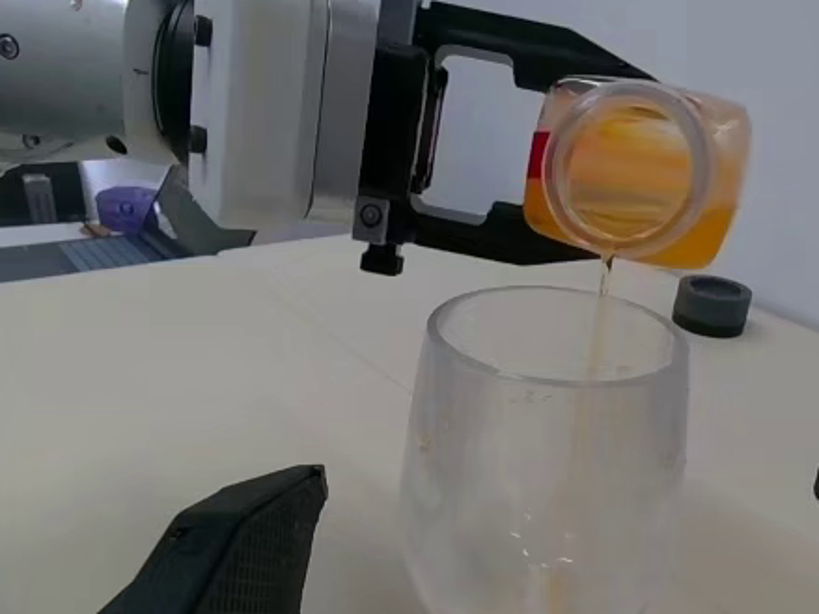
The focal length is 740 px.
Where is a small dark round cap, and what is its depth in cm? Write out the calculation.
Position in the image: (709, 305)
Edge pixels: (674, 299), (747, 313)
Apparent span = √((747 − 674)² + (313 − 299)²) = 74 px
Physical span ≈ 6.2 cm
Distance from the camera = focal length × physical span ÷ apparent span = 740 × 6.2 ÷ 74 = 62.0 cm
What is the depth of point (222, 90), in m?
0.155
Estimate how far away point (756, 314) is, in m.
0.668
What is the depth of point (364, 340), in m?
0.566
